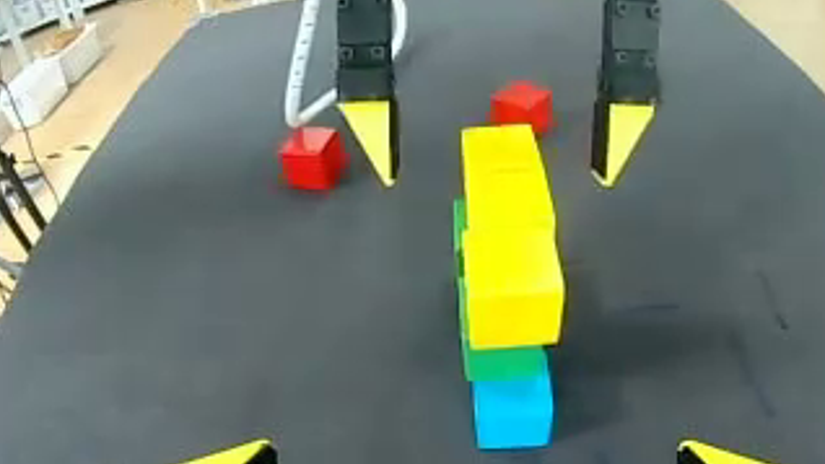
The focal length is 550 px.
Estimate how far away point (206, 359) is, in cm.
25.1
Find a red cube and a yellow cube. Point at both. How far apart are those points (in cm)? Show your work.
Red cube: pixel (315, 154), depth ≈ 32.3 cm
Yellow cube: pixel (512, 265), depth ≈ 17.3 cm
Offset across the image ≈ 13.5 cm
Depth offset = 32.3 − 17.3 = 15.0 cm
Straight-line distance = √(offset across the image² + depth offset²) = √(13.5² + 15.0²) = 20.2 cm
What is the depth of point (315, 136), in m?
0.333
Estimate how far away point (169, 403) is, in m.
0.233
